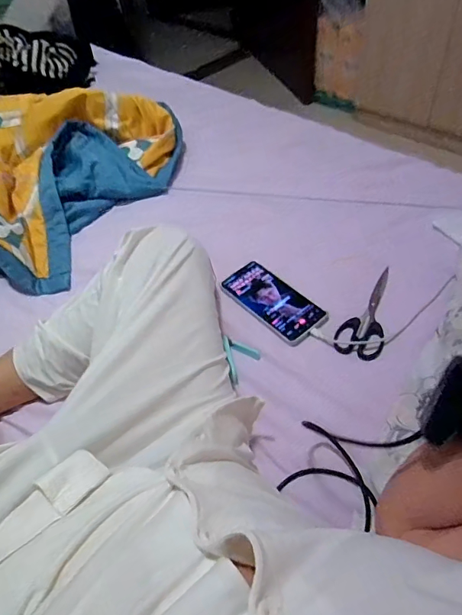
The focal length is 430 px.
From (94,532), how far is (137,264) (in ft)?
1.194

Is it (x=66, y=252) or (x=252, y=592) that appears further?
(x=66, y=252)

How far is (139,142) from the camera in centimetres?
91.1

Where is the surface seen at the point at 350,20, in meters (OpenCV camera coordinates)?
(0.533, -1.264, 2.056)

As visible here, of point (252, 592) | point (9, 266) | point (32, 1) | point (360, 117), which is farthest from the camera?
point (360, 117)

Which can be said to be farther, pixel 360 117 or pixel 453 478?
pixel 360 117

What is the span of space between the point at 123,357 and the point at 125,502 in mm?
182

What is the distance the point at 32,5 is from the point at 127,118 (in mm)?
1103

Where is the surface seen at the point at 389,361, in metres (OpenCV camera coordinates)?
(0.210, 0.073, 0.562)

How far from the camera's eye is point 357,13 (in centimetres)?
200.8

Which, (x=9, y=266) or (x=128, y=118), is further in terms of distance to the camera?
(x=128, y=118)

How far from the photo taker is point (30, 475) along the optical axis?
342 mm

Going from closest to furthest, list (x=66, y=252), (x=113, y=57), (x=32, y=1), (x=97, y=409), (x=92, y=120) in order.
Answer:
1. (x=97, y=409)
2. (x=66, y=252)
3. (x=92, y=120)
4. (x=113, y=57)
5. (x=32, y=1)

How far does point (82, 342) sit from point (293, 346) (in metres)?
0.286

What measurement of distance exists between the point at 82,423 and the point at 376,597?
11.34 inches

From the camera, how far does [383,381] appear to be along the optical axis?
1.782ft

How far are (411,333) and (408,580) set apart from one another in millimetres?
392

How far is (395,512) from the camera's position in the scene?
35.4 cm

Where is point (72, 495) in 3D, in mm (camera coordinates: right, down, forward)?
(-119, 142, 314)

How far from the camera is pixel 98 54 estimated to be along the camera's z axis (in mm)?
1471

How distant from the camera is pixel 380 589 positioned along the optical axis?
218mm

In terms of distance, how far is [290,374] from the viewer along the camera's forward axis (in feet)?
1.884

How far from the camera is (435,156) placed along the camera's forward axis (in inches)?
84.20
